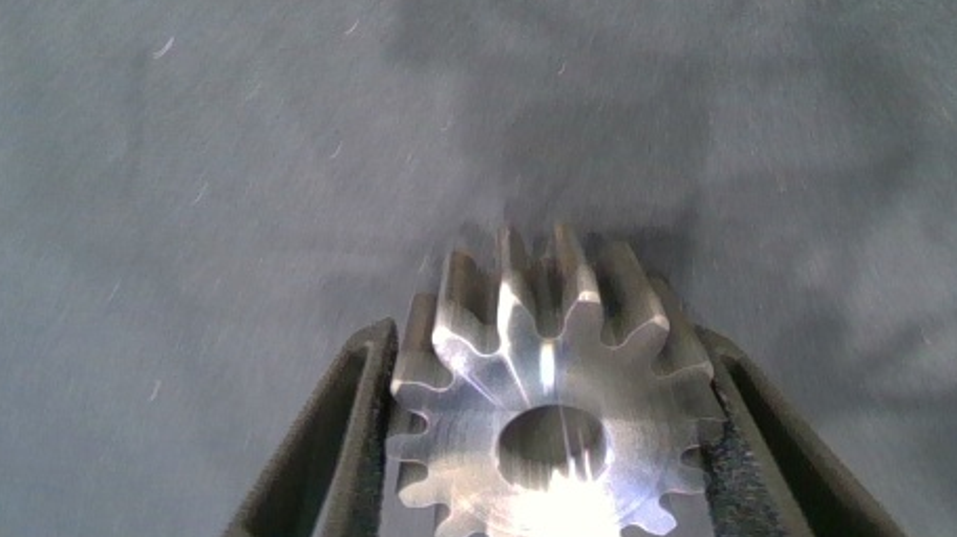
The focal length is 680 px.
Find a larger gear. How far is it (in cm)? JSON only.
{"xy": [553, 374], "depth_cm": 10.0}
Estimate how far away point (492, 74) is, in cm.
11.8
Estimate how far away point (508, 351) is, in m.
0.10
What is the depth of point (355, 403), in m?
0.10
